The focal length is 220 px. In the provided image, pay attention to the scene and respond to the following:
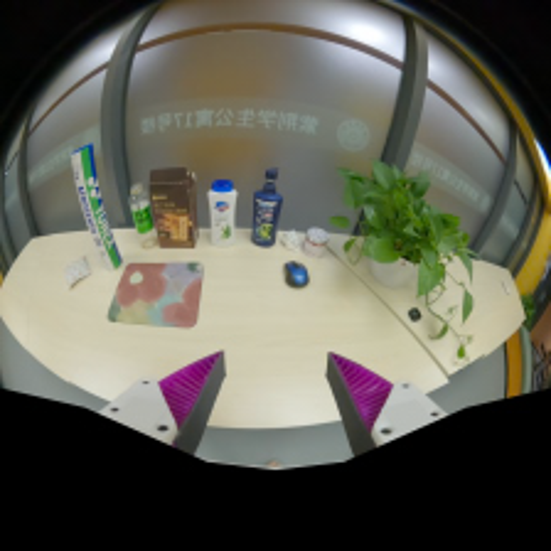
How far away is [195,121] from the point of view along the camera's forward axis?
514mm

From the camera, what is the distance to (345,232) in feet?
2.92

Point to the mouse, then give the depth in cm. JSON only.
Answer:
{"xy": [296, 274], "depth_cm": 55.3}

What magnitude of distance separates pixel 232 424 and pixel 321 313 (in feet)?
1.09

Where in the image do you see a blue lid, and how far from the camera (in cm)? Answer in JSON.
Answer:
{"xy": [222, 185], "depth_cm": 51.5}

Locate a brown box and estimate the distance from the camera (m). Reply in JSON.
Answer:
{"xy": [173, 202], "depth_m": 0.502}

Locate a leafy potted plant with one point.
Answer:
(407,234)

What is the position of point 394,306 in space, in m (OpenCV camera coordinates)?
(0.357, 0.094, 0.572)

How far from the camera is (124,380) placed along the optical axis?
32.3 centimetres

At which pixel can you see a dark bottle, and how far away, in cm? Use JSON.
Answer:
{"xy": [266, 210], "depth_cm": 56.7}

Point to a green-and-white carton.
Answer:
(89, 193)

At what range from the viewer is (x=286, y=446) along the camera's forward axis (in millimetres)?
947

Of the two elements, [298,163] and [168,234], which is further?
[298,163]

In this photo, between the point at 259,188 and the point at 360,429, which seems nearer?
the point at 360,429

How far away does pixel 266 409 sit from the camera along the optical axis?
0.35 meters

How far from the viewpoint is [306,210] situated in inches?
31.52

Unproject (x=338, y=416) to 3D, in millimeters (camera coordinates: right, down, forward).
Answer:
(124, 282, 345)

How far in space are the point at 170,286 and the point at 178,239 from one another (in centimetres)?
15.8

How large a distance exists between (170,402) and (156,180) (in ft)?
1.78

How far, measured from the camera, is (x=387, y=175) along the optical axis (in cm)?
44.2

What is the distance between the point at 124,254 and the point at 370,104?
3.105 ft

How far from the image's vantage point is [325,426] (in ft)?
3.45

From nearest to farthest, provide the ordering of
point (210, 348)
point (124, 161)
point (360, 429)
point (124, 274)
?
point (360, 429)
point (210, 348)
point (124, 274)
point (124, 161)
